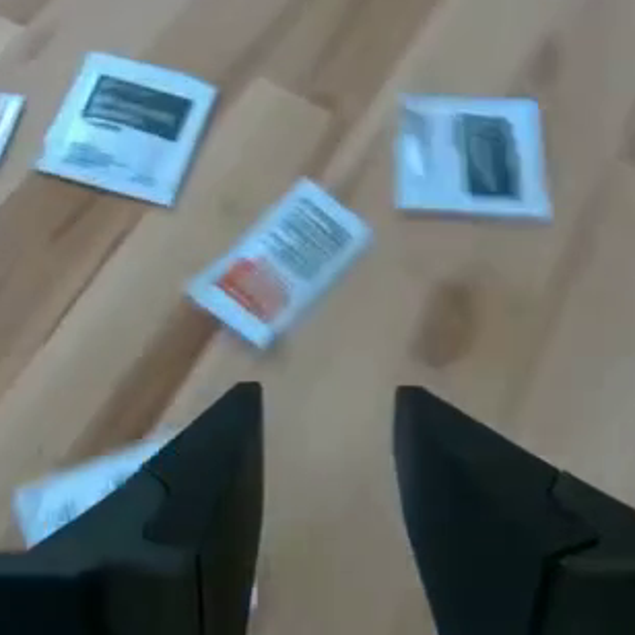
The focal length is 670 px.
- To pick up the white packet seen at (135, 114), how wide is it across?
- The breadth of the white packet seen at (135, 114) is about 56 millimetres.
